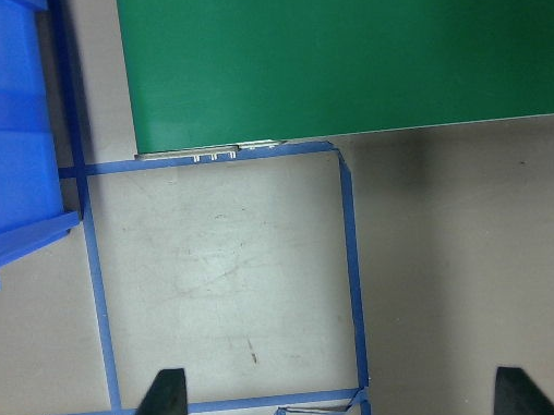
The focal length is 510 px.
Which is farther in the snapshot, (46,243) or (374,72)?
(46,243)

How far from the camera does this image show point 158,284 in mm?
481

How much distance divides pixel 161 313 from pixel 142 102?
0.665 ft

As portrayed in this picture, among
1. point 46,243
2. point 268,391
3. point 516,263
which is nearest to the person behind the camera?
point 46,243

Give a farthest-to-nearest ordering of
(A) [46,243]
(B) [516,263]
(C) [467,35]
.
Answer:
(B) [516,263] > (A) [46,243] > (C) [467,35]

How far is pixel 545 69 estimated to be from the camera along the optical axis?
0.369 m

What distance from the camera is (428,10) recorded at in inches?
14.52

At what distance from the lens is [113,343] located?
0.492m

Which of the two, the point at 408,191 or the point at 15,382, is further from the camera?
the point at 15,382

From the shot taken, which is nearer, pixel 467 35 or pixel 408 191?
pixel 467 35

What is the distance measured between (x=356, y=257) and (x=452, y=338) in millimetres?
120

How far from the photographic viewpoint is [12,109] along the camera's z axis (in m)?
0.402

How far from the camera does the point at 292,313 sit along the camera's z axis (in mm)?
478

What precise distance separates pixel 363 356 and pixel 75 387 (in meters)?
0.278

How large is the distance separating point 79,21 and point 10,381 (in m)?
0.345

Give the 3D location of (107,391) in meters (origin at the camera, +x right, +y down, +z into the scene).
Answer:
(-0.162, 0.177, 0.500)

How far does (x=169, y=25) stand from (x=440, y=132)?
24.5 cm

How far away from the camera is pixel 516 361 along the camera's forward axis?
1.549 feet

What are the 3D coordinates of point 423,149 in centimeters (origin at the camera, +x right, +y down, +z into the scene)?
(13.2, -5.2, 44.9)

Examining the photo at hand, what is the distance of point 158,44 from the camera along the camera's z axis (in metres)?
0.383

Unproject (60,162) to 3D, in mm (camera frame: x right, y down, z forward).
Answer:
(-196, -41, 469)

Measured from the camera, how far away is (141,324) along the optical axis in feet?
1.600

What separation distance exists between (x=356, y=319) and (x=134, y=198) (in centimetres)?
23.4
